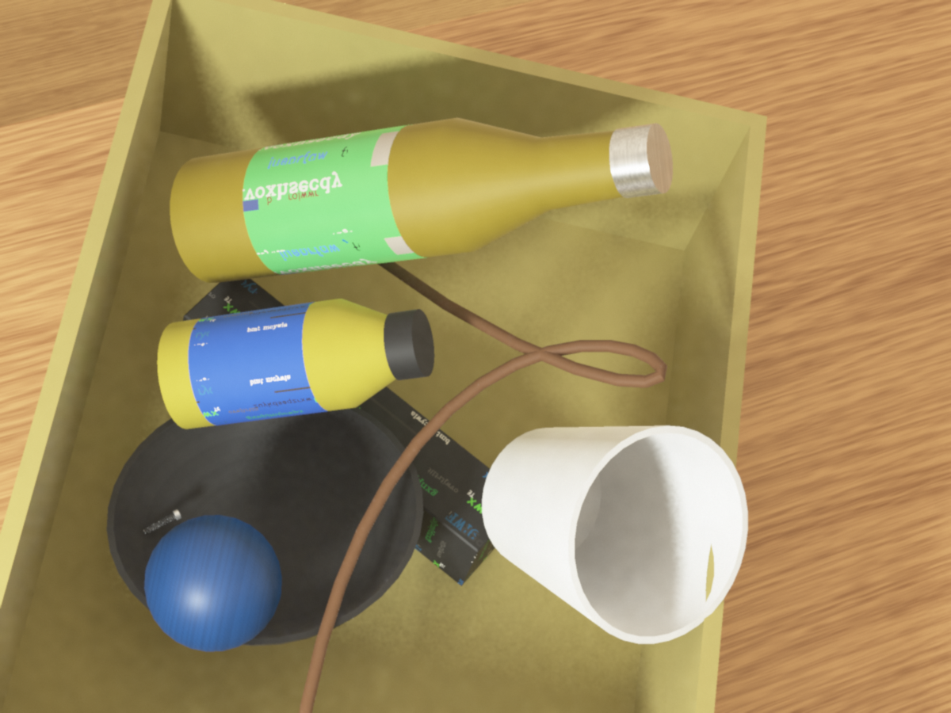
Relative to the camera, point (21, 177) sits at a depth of 1053 millimeters.
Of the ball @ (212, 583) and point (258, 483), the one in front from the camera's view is the ball @ (212, 583).
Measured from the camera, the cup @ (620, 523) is 932 millimeters away.
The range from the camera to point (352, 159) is 916 millimeters.
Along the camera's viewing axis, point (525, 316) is 1066 millimeters out.
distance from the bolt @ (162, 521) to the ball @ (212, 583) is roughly 105 millimeters
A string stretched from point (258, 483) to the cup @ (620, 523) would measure 171 millimeters.
